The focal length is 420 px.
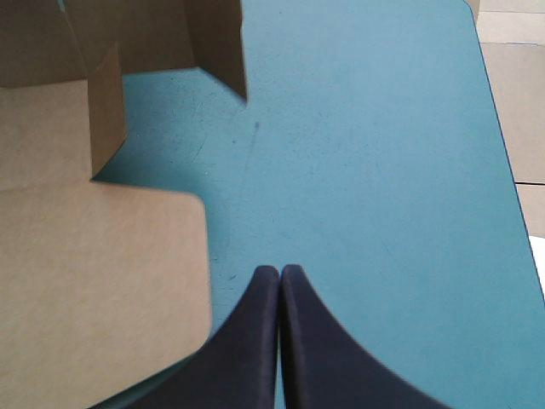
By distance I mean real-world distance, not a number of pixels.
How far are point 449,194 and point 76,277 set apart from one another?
1.287ft

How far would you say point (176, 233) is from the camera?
1.302ft

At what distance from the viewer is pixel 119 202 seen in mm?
397

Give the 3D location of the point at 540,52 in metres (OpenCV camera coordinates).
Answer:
(0.534, -0.263, 0.844)

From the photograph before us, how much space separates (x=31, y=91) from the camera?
40.2 centimetres

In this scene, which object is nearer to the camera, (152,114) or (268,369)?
(268,369)

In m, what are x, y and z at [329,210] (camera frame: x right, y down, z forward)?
(0.061, 0.027, 0.444)

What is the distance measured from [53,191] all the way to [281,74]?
0.301 metres

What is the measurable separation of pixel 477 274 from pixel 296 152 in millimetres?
227

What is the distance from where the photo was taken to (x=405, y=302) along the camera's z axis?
0.404 metres

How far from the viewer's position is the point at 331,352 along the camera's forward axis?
7.6cm

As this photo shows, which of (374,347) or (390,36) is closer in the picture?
(374,347)

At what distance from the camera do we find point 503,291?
0.429 m

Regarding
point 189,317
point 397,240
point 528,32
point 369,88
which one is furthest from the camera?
point 528,32

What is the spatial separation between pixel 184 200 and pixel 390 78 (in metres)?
0.332

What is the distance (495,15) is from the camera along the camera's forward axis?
0.888 meters

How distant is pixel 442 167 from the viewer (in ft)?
1.648

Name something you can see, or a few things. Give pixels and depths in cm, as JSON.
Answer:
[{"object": "lid", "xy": [84, 282], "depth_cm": 35.1}]
